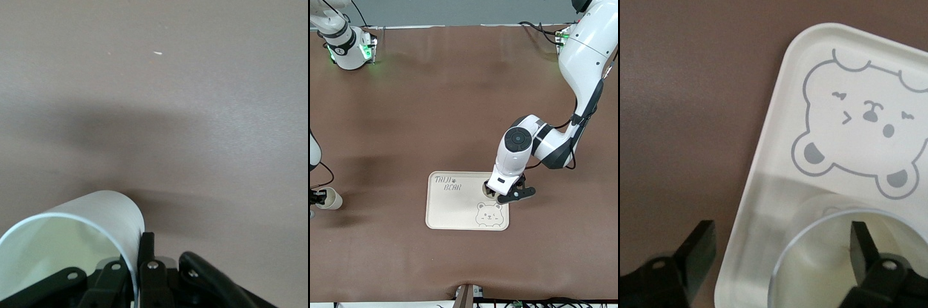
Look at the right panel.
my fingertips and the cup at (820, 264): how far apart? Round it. The gap between the jaw tips and the cup at (820, 264) is about 5 cm.
